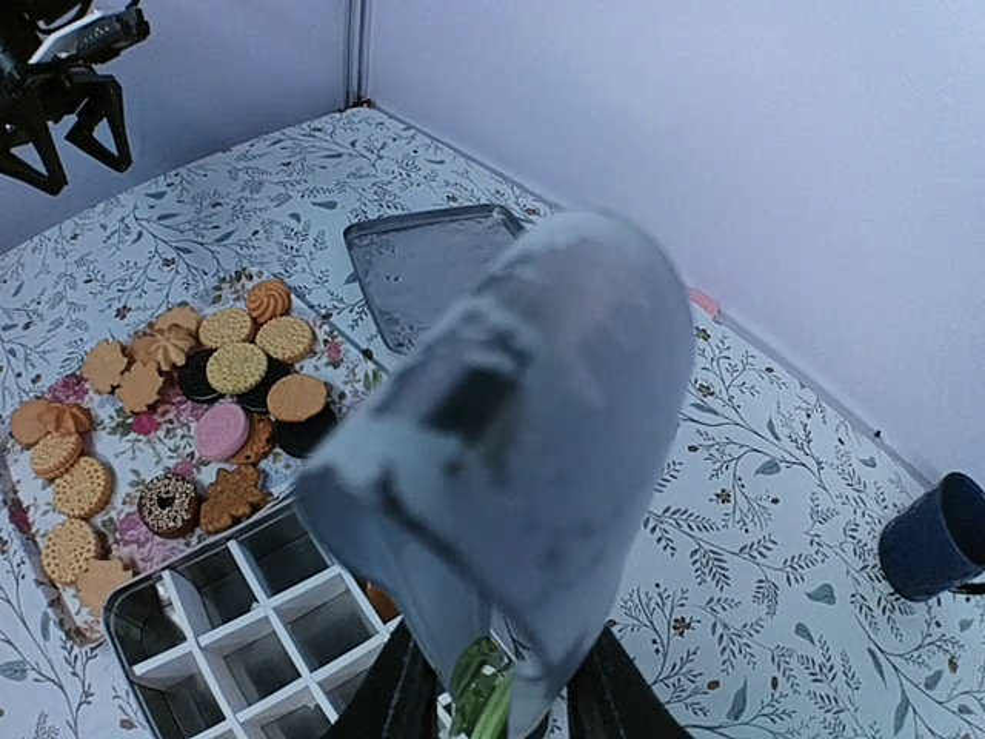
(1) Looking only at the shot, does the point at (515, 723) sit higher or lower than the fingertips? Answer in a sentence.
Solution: In the shot, the point at (515, 723) appears lower than the fingertips.
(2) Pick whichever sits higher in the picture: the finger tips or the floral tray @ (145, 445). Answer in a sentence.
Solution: In the picture, the floral tray @ (145, 445) appears higher than the finger tips.
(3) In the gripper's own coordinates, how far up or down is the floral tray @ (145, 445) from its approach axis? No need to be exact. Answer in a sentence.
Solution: The gripper's vertical error to the floral tray @ (145, 445), expressed in its own frame, is 4 inches down.
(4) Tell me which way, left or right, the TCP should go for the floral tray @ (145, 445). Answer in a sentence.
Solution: To bring the tool in line with the floral tray, nudge it left.
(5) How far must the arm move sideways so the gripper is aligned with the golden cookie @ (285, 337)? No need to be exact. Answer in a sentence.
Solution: The lateral offset of the golden cookie @ (285, 337) from the gripper fingertips is 7 inches to the left.
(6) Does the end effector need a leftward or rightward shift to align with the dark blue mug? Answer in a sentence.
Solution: From the hand's current position, the dark blue mug is to the right.
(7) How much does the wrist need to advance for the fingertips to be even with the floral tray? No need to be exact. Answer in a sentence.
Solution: The forward distance from the fingertips along the gripper's axis to the floral tray is 8 inches.
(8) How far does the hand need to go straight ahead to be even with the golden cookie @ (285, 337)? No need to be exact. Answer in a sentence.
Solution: The axial distance from the jaws to the golden cookie @ (285, 337) is 12 inches.
